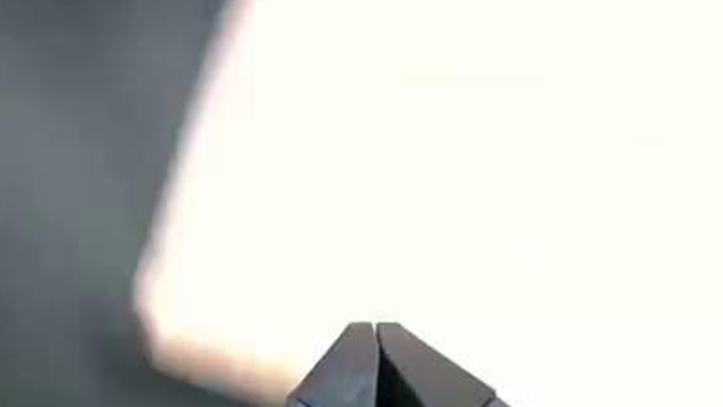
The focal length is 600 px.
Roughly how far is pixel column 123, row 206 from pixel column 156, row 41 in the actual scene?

The distance is about 0.090 m.

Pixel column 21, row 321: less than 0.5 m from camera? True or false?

true

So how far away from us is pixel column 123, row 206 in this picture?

Roughly 0.308 m.

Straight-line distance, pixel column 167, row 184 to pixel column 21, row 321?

Straight line: 0.106 m.

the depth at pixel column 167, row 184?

I'd estimate 0.312 m.

